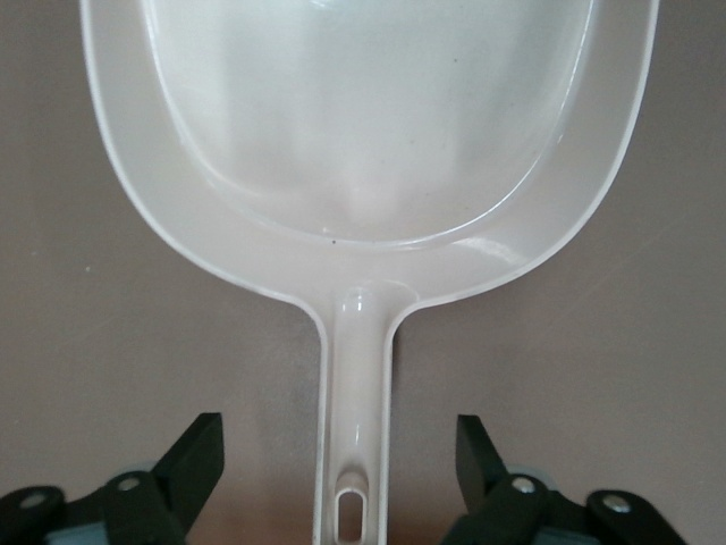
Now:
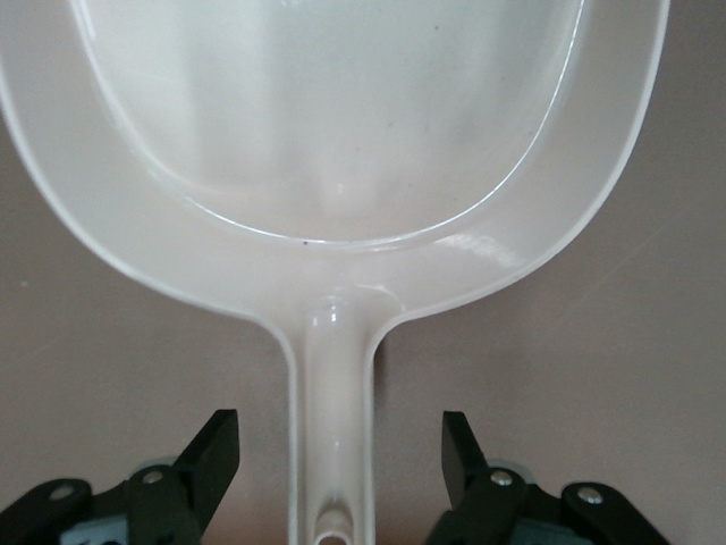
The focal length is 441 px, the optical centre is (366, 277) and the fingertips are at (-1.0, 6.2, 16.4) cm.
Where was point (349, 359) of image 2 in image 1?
[372, 340]
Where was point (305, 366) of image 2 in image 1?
[334, 344]
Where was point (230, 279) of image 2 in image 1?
[273, 269]
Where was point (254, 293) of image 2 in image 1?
[294, 281]
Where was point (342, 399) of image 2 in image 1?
[364, 375]
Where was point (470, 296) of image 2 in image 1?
[476, 289]
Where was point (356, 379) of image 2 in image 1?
[377, 358]
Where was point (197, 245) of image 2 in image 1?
[245, 240]
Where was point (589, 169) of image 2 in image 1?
[583, 184]
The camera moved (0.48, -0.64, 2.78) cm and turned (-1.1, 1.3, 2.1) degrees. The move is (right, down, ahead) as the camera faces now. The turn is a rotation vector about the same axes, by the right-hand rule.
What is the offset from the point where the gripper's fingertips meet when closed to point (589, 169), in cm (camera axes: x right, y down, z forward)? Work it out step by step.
In image 1: (583, 184)
Lens distortion: small
Without the rotation = (583, 184) rotated by (1.1, -1.3, -2.1) degrees = (568, 168)
Disparity in x = 568 - 589 = -21 px
Pixels from centre = 568 - 366 = 202 px
Depth = (focal length · move right - pixels from centre · move ahead) / disparity = (441 · 0.48 - 202 · 2.78) / (-21) = (211.68 - 561.56) / (-21) = -349.88 / (-21) = 16.7 cm
Right of the camera = (x - centre x) · depth / focal length = (589 - 366) · 16.7 / 441 = 8.4 cm
Down from the camera = (y - centre y) · depth / focal length = (169 - 277) · 16.7 / 441 = -4.1 cm
Offset = (right, down, depth) - fingertips = (8.4, -4.1, 16.7) - (-1.0, 6.2, 16.4) = (9.4, -10.3, 0.3) cm
Would the fingertips close on that exact spot? no
